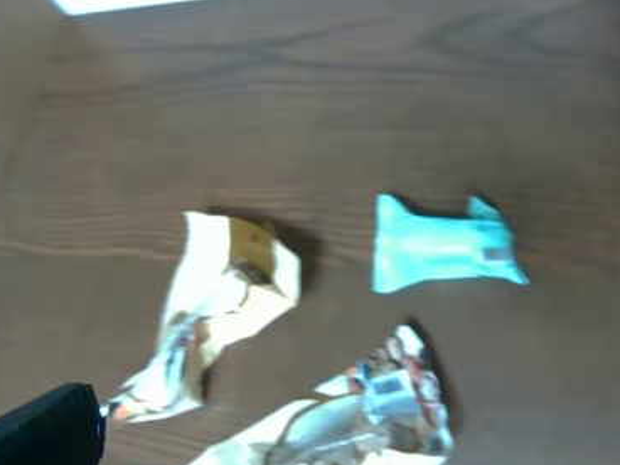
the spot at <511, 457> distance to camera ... 399 millimetres
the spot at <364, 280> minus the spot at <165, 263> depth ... -81 millimetres
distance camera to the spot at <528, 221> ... 460 millimetres
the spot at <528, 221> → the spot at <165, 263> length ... 356 millimetres
